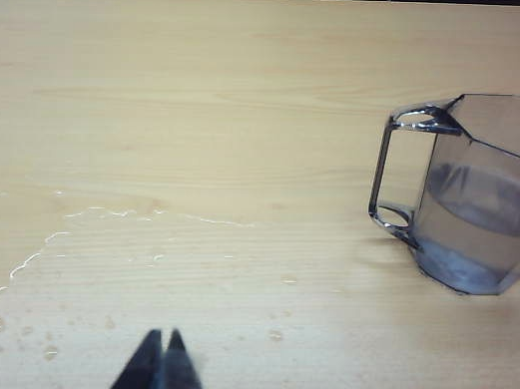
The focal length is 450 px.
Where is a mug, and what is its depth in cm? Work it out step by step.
Position in the image: (461, 234)
Opposite edges: (444, 101), (444, 283)
Size in pixels = 283 − 101 = 182 px
Physical size ≈ 11.2 cm
Depth = focal length × physical size / size in pixels = 450 × 11.2 / 182 = 27.7 cm
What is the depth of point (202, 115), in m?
0.459
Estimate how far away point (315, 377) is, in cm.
23.1
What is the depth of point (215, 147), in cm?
40.9
